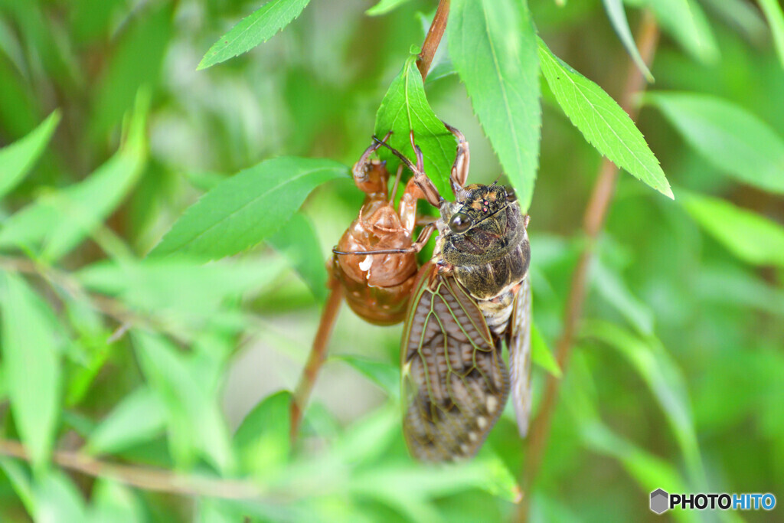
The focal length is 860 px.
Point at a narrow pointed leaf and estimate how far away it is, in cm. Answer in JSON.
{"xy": [247, 207], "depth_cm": 17.3}
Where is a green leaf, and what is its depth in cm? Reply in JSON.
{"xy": [178, 283], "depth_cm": 17.2}
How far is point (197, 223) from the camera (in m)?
0.173
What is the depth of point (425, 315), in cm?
18.7
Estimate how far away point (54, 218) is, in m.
0.193
